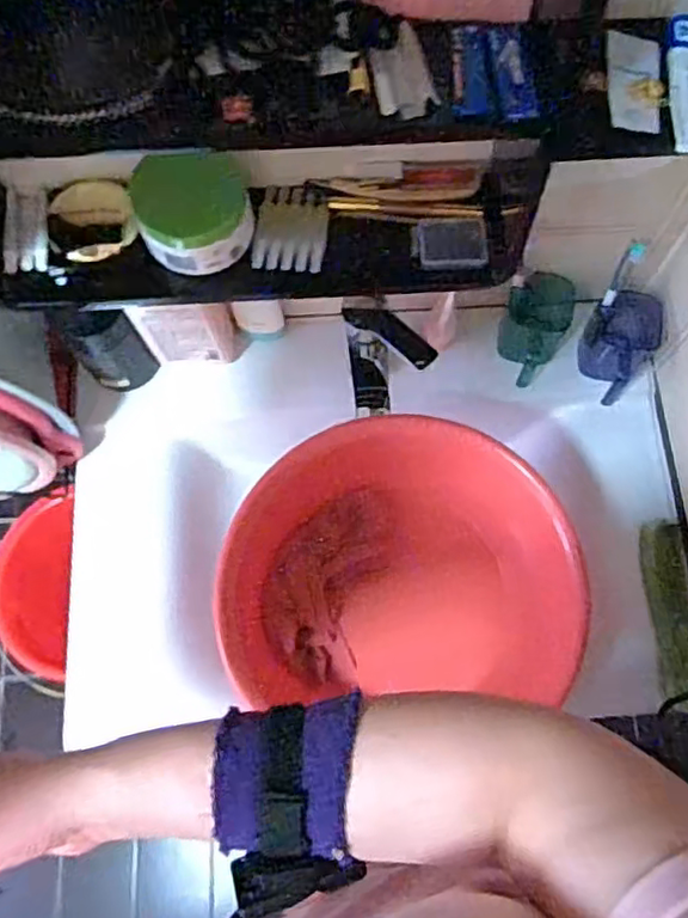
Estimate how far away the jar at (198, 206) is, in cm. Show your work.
Edges: (131, 213), (253, 213)
Physical size ~ 10.1 cm
Apparent size = 253 - 131 = 122 px
Focal length ~ 740 px
Distance from the camera = focal length * physical size / apparent size = 740 * 10.1 / 122 = 61.3 cm
